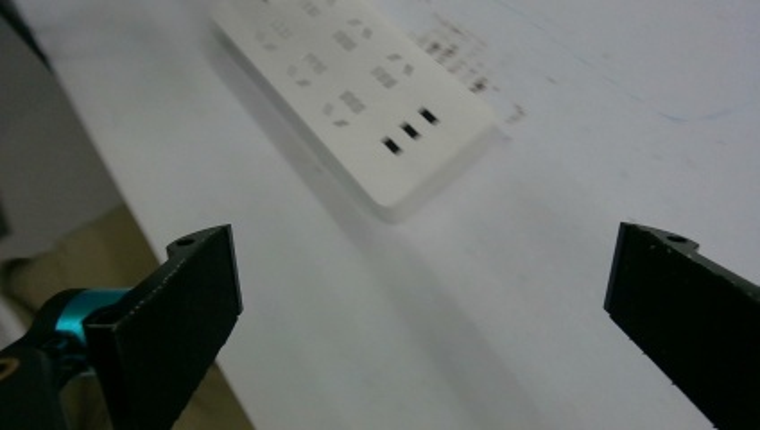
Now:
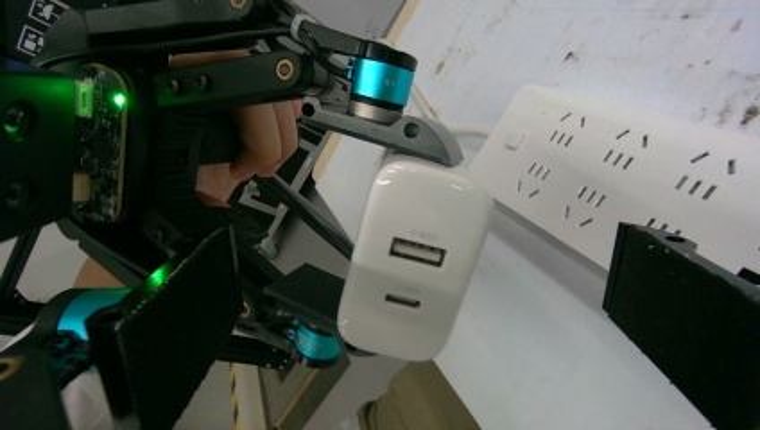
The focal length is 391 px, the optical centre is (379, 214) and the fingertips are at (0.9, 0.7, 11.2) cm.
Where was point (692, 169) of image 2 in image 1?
[385, 63]
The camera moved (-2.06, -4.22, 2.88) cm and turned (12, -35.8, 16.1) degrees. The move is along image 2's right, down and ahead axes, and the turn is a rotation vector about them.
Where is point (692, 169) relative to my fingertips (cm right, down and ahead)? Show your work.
In image 1: (385, 63)
Lens distortion: small
Without the rotation = (385, 63) rotated by (-12, 35.8, -16.1) degrees = (615, 100)
Parallax in x = 615 - 692 = -77 px
Pixels from centre = 615 - 379 = 236 px
Depth = (focal length * move right - pixels from centre * move ahead) / parallax = (391 * (-2.06) - 236 * 2.88) / (-77) = (-805.46 - 679.68) / (-77) = -1485.14 / (-77) = 19.3 cm
Right of the camera ≈ 15.7 cm
Down from the camera ≈ -2.2 cm
Offset = (right, down, depth) - fingertips = (15.7, -2.2, 19.3) - (0.9, 0.7, 11.2) = (14.8, -2.9, 8.1) cm
Between the fingers? no
